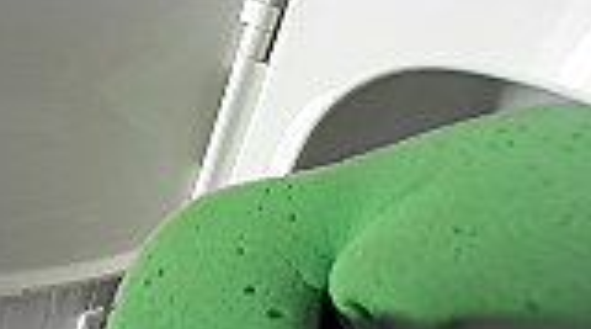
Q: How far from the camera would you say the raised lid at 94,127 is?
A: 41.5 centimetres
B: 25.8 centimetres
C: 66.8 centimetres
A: B
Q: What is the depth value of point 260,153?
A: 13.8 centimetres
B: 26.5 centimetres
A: B
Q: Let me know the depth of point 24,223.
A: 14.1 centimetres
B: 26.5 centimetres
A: B
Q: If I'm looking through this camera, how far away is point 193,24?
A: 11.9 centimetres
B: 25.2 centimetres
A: B
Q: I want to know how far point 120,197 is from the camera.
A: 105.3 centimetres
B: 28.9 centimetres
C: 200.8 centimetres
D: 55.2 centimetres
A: B
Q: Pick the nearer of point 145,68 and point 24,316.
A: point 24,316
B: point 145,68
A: B
